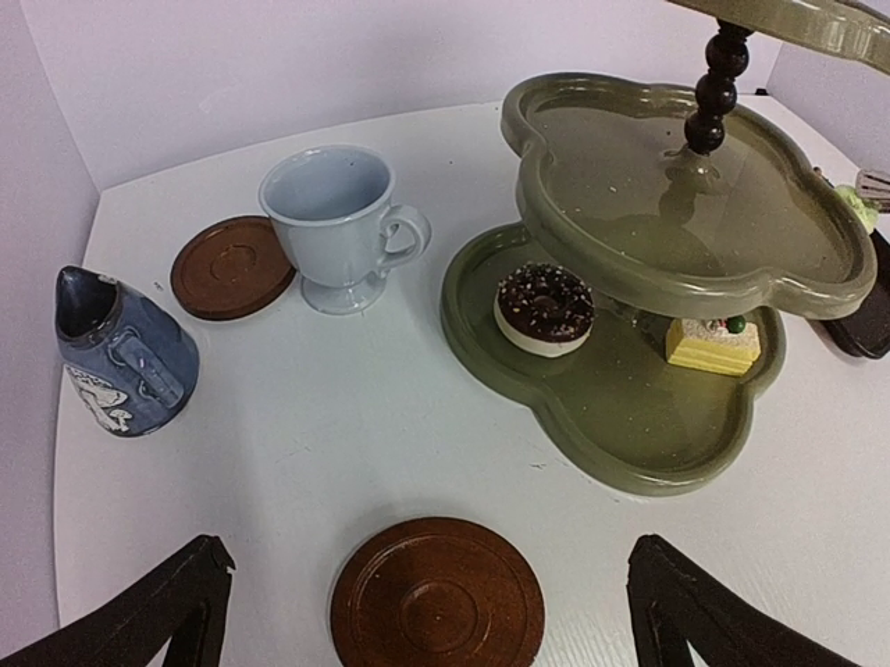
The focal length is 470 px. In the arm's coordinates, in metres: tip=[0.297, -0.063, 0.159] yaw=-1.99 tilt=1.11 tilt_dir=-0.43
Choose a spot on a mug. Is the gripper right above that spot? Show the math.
Mug: pixel (334, 223)
Going straight down, the gripper lands at: (423, 613)
Offset right in the picture ≈ -0.053 m
Offset up in the picture ≈ 0.191 m
Picture right, in the arm's axes = (cos(yaw), sin(yaw)) = (cos(-1.99), sin(-1.99)) = (-0.407, -0.913)
Picture up, in the arm's axes = (-sin(yaw), cos(yaw)) = (0.913, -0.407)
Move = offset right * picture right + offset up * picture up = -0.053 * (-0.407, -0.913) + 0.191 * (0.913, -0.407) = (0.196, -0.029) m
Target = tip + move = (0.297, -0.063) + (0.196, -0.029) = (0.493, -0.092) m
Length of the move = sqrt(0.196^2 + (-0.029)^2) = 0.198 m
Lined up (within 0.02 m)? 0.198 >= 0.02, so no
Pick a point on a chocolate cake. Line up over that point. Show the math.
Chocolate cake: pixel (544, 306)
Going straight down, the gripper lands at: (423, 613)
Offset right in the picture ≈ 0.078 m
Offset up in the picture ≈ 0.185 m
Picture right, in the arm's axes = (cos(yaw), sin(yaw)) = (cos(-1.99), sin(-1.99)) = (-0.407, -0.913)
Picture up, in the arm's axes = (-sin(yaw), cos(yaw)) = (0.913, -0.407)
Move = offset right * picture right + offset up * picture up = 0.078 * (-0.407, -0.913) + 0.185 * (0.913, -0.407) = (0.137, -0.147) m
Target = tip + move = (0.297, -0.063) + (0.137, -0.147) = (0.434, -0.210) m
Length of the move = sqrt(0.137^2 + (-0.147)^2) = 0.201 m
Already lined up (within 0.02 m)? 0.201 >= 0.02, so no
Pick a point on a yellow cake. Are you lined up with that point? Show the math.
Yellow cake: pixel (712, 343)
Going straight down, the gripper lands at: (423, 613)
Offset right in the picture ≈ 0.196 m
Offset up in the picture ≈ 0.152 m
Picture right, in the arm's axes = (cos(yaw), sin(yaw)) = (cos(-1.99), sin(-1.99)) = (-0.407, -0.913)
Picture up, in the arm's axes = (-sin(yaw), cos(yaw)) = (0.913, -0.407)
Move = offset right * picture right + offset up * picture up = 0.196 * (-0.407, -0.913) + 0.152 * (0.913, -0.407) = (0.059, -0.241) m
Target = tip + move = (0.297, -0.063) + (0.059, -0.241) = (0.356, -0.304) m
Length of the move = sqrt(0.059^2 + (-0.241)^2) = 0.248 m
Lined up (within 0.02 m)? 0.248 >= 0.02, so no
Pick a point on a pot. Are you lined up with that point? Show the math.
Pot: pixel (123, 355)
Going straight down, the gripper lands at: (423, 613)
Offset right in the picture ≈ -0.175 m
Offset up in the picture ≈ 0.115 m
Picture right, in the arm's axes = (cos(yaw), sin(yaw)) = (cos(-1.99), sin(-1.99)) = (-0.407, -0.913)
Picture up, in the arm's axes = (-sin(yaw), cos(yaw)) = (0.913, -0.407)
Move = offset right * picture right + offset up * picture up = -0.175 * (-0.407, -0.913) + 0.115 * (0.913, -0.407) = (0.176, 0.113) m
Target = tip + move = (0.297, -0.063) + (0.176, 0.113) = (0.473, 0.050) m
Length of the move = sqrt(0.176^2 + 0.113^2) = 0.209 m
Lined up (within 0.02 m)? 0.209 >= 0.02, so no
